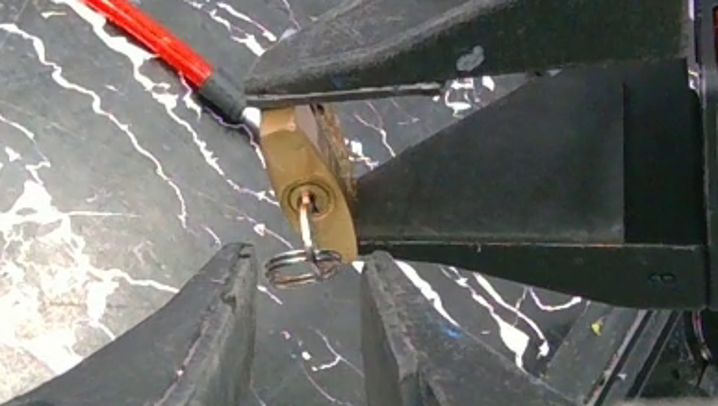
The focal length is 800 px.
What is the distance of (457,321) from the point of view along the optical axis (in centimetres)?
43.3

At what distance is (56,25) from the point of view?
0.394 metres

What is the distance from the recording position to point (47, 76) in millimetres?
381

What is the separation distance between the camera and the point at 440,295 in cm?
43.4

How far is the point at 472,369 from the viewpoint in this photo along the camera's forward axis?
8.9 cm

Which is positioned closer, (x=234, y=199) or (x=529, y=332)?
(x=234, y=199)

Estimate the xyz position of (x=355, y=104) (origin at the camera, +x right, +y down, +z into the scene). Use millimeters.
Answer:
(-3, -57, 460)

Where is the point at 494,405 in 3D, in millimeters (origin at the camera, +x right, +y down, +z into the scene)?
(13, 19, 78)

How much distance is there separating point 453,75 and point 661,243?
0.175 feet

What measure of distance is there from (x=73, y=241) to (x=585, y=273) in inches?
10.22

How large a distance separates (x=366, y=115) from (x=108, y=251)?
0.556 feet

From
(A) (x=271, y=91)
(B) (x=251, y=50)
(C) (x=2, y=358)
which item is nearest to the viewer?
(A) (x=271, y=91)

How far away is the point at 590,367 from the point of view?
462 mm

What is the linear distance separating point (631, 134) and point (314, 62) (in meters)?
0.072

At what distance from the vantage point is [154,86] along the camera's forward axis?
0.406 m

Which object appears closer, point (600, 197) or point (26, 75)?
point (600, 197)

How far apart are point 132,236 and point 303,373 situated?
10.3 centimetres

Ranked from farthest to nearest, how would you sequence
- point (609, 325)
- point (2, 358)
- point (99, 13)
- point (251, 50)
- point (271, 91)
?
point (609, 325) > point (251, 50) > point (99, 13) > point (2, 358) > point (271, 91)

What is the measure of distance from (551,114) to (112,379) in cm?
12.7

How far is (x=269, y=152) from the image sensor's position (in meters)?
0.150

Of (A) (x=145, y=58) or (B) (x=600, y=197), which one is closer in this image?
(B) (x=600, y=197)

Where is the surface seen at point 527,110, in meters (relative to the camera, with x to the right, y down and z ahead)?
(0.039, -0.021, 0.186)

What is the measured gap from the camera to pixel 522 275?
0.555ft
